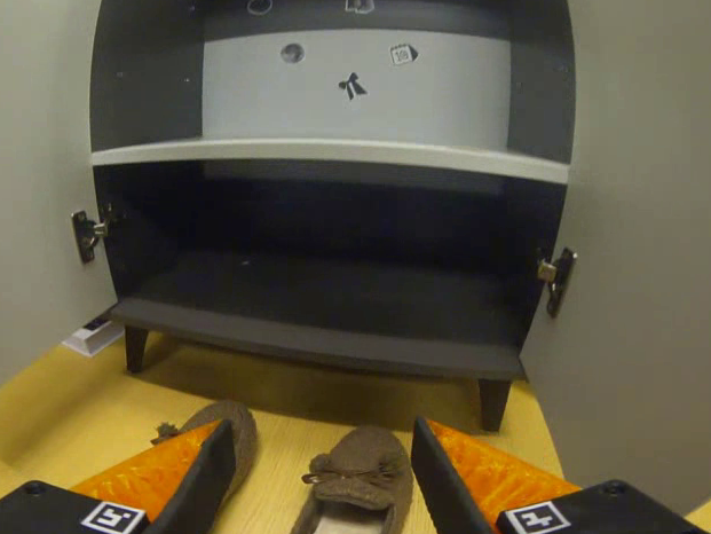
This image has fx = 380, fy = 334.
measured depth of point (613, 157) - 18.7 centimeters.
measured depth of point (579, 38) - 19.3 centimeters.
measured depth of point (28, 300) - 24.0 centimeters.
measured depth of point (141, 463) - 9.1 centimeters.
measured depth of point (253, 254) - 55.4 centimeters.
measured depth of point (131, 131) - 37.3 centimeters.
